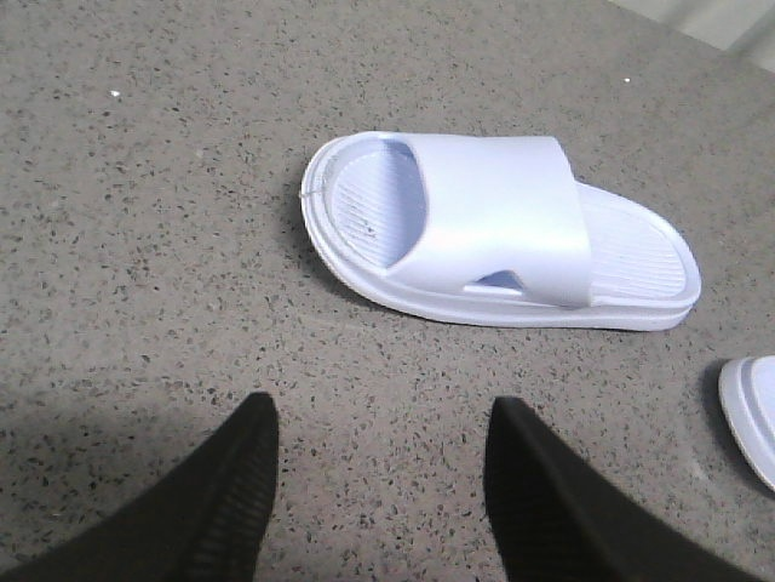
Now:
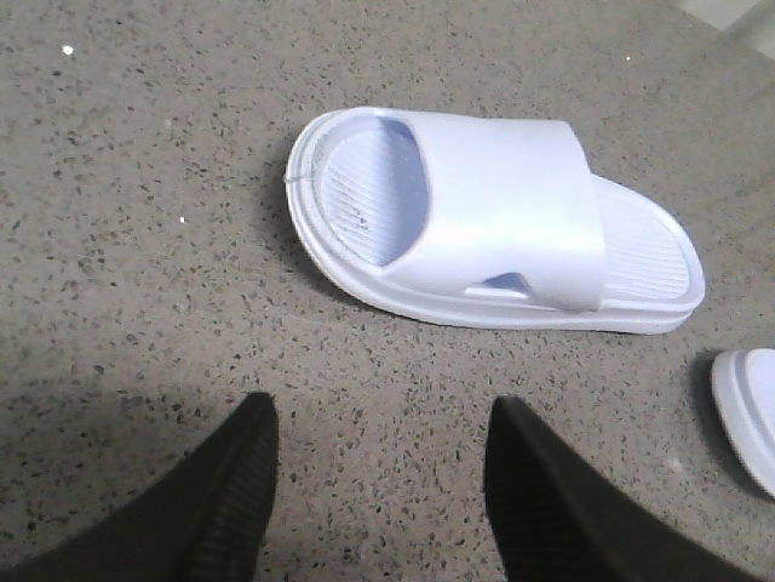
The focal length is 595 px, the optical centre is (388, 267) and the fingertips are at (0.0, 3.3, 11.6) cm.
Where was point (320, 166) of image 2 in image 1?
[331, 183]
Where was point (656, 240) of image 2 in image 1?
[653, 244]
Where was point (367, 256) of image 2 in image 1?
[374, 260]
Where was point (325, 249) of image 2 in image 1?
[335, 253]
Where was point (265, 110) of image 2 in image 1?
[284, 139]
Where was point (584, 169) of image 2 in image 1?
[569, 178]
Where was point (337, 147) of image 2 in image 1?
[346, 166]
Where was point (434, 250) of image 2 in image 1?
[432, 251]
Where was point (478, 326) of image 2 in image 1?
[481, 324]
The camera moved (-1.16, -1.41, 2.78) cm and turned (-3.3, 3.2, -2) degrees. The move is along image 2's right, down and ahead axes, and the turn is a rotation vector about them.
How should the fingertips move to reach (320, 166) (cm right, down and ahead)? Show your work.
Same point in image 1: (331, 183)
Lens distortion: small
With the camera's turn undone = (331, 183) rotated by (3.3, -3.2, 2) degrees = (300, 144)
Parallax in y = 144 - 166 = -22 px
Pixels from centre = 144 - 267 = -123 px
Depth = (focal length · move down - pixels from centre · move ahead) / parallax = (595 · (-1.41) - (-123) · 2.78) / (-22) = (-838.95 - (-341.94)) / (-22) = -497.01 / (-22) = 22.6 cm
Right of the camera = (x - centre x) · depth / focal length = (320 - 388) · 22.6 / 595 = -2.6 cm
Down from the camera = (y - centre y) · depth / focal length = (166 - 267) · 22.6 / 595 = -3.8 cm
Offset = (right, down, depth) - fingertips = (-2.6, -3.8, 22.6) - (0.0, 3.3, 11.6) = (-2.6, -7.1, 11.0) cm
Would closing now pinch that exact spot? no
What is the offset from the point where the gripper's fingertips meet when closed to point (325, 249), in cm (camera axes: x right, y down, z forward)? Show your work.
Same point in image 1: (335, 253)
Lens distortion: small
With the camera's turn undone = (335, 253) rotated by (3.3, -3.2, 2) degrees = (302, 216)
Parallax in y = 216 - 249 = -33 px
Pixels from centre = 216 - 267 = -51 px
Depth = (focal length · move down - pixels from centre · move ahead) / parallax = (595 · (-1.41) - (-51) · 2.78) / (-33) = (-838.95 - (-141.78)) / (-33) = -697.17 / (-33) = 21.1 cm
Right of the camera = (x - centre x) · depth / focal length = (325 - 388) · 21.1 / 595 = -2.2 cm
Down from the camera = (y - centre y) · depth / focal length = (249 - 267) · 21.1 / 595 = -0.6 cm
Offset = (right, down, depth) - fingertips = (-2.2, -0.6, 21.1) - (0.0, 3.3, 11.6) = (-2.2, -3.9, 9.5) cm
Would closing now pinch that exact spot? no
